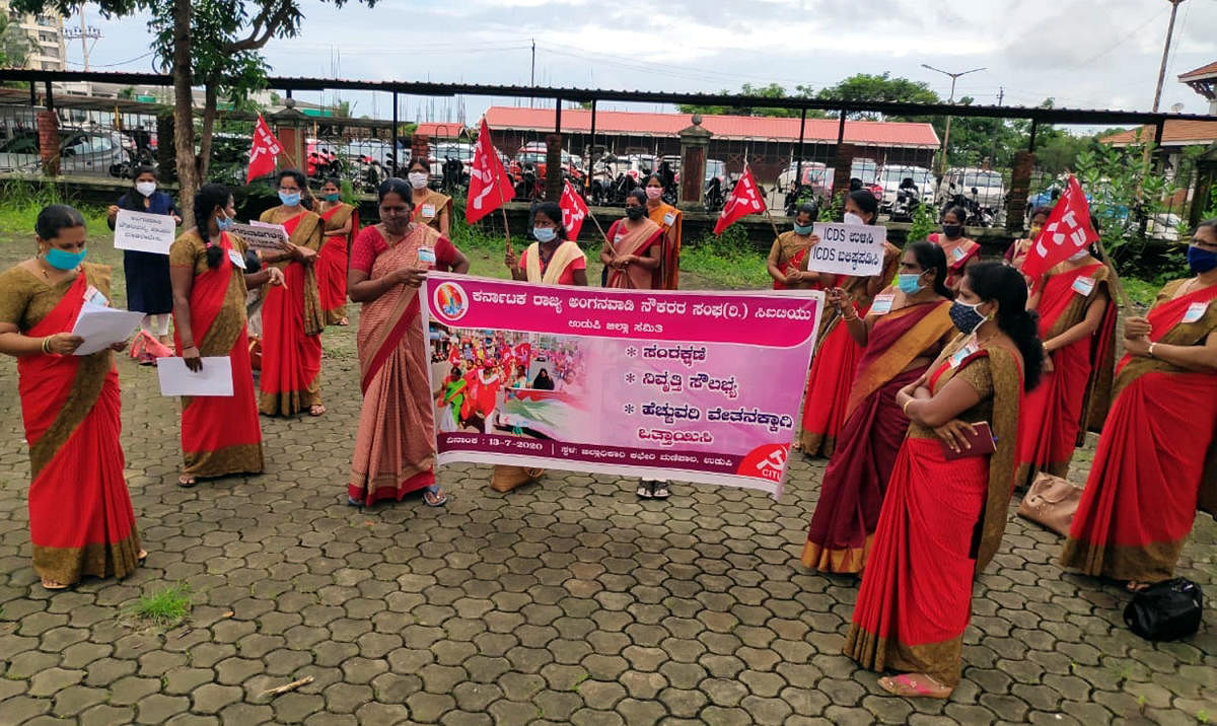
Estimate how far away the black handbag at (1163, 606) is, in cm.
402.0
